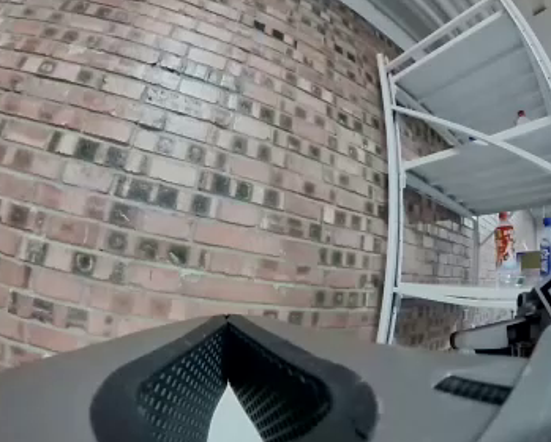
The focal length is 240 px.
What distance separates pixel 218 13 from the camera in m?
0.604

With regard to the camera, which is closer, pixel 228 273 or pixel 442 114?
pixel 228 273

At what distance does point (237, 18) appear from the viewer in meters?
0.638

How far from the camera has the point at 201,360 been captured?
83 mm

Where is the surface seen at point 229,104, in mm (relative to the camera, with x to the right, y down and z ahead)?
(-119, -320, 597)

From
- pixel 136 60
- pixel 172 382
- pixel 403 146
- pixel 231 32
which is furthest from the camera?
pixel 403 146

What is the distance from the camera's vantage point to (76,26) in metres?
0.374

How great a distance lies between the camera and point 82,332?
1.263 feet

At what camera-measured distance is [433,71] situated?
82.8 centimetres

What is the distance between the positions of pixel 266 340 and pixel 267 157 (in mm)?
599

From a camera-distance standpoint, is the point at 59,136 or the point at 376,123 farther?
the point at 376,123

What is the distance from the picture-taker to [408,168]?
2.776 feet

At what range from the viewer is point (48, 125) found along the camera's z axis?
14.06 inches

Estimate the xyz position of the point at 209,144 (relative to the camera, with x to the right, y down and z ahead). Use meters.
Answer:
(-0.164, -0.193, 0.560)

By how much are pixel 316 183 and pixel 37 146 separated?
0.748 metres

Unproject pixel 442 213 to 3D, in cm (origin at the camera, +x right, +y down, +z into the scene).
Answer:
(88.4, -1.8, 117.7)

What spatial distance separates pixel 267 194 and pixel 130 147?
0.367 m

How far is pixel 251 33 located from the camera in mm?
661

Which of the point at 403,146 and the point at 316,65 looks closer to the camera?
the point at 316,65

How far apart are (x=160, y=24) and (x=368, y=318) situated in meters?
1.155

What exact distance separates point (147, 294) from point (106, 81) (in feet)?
1.733

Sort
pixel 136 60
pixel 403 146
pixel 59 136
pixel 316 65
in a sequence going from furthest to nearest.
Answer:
pixel 403 146, pixel 316 65, pixel 136 60, pixel 59 136

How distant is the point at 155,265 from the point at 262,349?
0.471 metres
